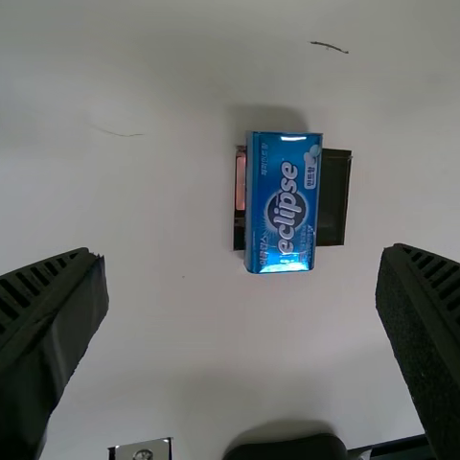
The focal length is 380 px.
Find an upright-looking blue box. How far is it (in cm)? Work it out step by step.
Pixel: (283, 160)
Edge pixels: (280, 271), (284, 132)
Span in the image = √((284 − 280)² + (271 − 132)²) = 139 px
Real span ≈ 7.4 cm
Distance = focal length × real span / span in the image = 380 × 7.4 / 139 = 20.2 cm
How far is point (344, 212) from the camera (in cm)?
23.4
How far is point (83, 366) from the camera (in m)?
0.211
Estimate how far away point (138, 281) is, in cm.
20.8
